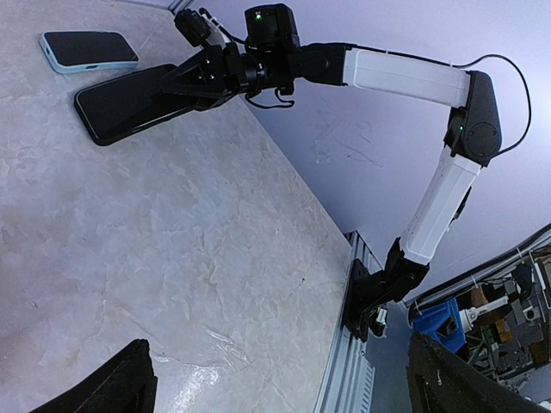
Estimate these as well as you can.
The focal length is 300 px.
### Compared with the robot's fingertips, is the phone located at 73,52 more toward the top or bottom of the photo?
top

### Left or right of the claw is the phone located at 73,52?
left

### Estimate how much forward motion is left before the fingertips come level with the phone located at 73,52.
about 11 in

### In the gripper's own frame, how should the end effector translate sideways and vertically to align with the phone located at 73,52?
left: 10 in / up: 5 in

